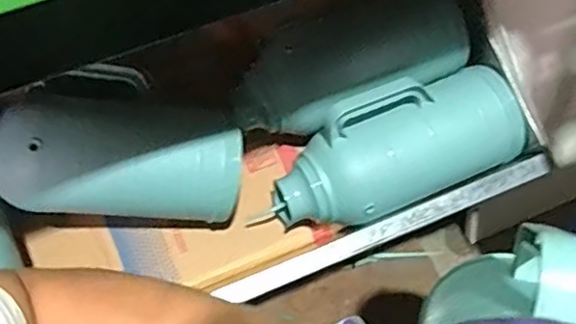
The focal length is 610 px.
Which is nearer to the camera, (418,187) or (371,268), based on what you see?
(418,187)

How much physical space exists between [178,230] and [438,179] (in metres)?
0.392

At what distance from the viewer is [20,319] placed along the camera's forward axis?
335 millimetres

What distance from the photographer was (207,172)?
31.18 inches

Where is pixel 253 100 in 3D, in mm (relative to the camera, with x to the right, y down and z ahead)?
(-50, -89, 880)

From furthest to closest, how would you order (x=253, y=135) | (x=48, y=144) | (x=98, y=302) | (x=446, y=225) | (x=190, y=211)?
1. (x=446, y=225)
2. (x=253, y=135)
3. (x=190, y=211)
4. (x=48, y=144)
5. (x=98, y=302)

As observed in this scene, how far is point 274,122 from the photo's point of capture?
890 millimetres

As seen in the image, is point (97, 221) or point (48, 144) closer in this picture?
point (48, 144)

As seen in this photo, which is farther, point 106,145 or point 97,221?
point 97,221

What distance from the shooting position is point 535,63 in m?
0.957

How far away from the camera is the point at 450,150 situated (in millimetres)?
863

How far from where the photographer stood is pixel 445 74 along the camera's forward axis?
90.3cm

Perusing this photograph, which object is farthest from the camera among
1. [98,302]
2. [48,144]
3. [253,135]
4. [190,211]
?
[253,135]

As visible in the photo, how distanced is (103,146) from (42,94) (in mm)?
129

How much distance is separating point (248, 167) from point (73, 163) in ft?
0.963

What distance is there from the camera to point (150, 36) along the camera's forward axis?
1.680 feet

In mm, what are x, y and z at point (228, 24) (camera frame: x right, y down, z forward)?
(-92, -213, 938)

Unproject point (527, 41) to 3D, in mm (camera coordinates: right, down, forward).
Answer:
(363, -182, 918)

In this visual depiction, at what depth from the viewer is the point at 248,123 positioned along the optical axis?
34.84 inches

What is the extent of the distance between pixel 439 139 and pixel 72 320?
24.55 inches

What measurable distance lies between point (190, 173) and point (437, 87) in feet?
1.260

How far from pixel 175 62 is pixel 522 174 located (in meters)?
0.545

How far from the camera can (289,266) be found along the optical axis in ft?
2.528
